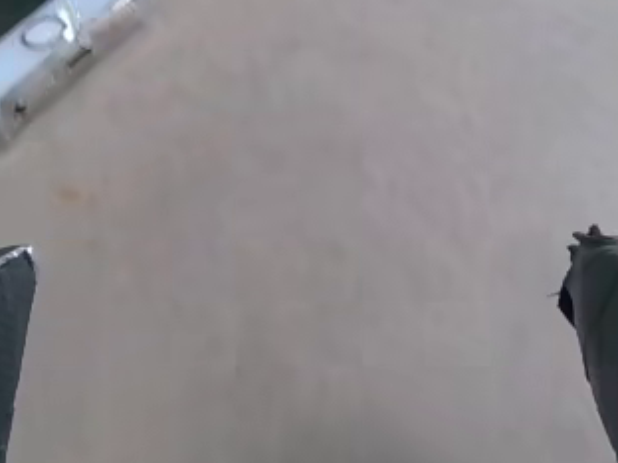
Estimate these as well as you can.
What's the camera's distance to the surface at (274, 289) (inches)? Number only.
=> 5.3
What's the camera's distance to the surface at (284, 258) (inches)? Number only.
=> 5.4
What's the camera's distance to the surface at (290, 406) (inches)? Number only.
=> 4.7
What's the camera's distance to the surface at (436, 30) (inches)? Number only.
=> 6.8
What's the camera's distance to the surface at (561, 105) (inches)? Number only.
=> 6.2
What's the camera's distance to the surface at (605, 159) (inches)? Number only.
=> 5.8
